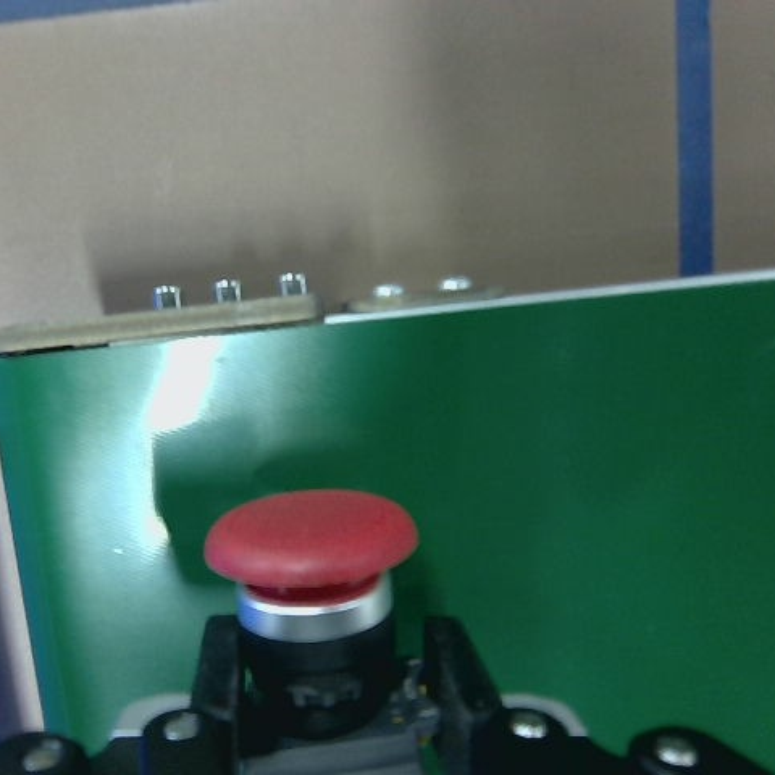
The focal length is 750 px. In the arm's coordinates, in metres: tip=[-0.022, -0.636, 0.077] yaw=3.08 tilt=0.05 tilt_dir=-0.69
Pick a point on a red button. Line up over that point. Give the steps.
Red button: at (291, 544)
Where the gripper would land: (344, 659)
Offset right in the image ≈ -0.010 m
Offset up in the image ≈ 0.030 m
Image right, in the arm's axes = (cos(yaw), sin(yaw)) = (cos(3.08), sin(3.08)) = (-0.998, 0.062)
Image up, in the arm's axes = (-sin(yaw), cos(yaw)) = (-0.062, -0.998)
Move = offset right × image right + offset up × image up = -0.010 × (-0.998, 0.062) + 0.030 × (-0.062, -0.998) = (0.008, -0.031) m
New position = tip + move = (-0.022, -0.636) + (0.008, -0.031) = (-0.014, -0.667) m
Distance to move = √(0.008² + (-0.031)²) = 0.032 m
Lined up before moving (within 0.02 m)? 0.032 ≥ 0.02, so no
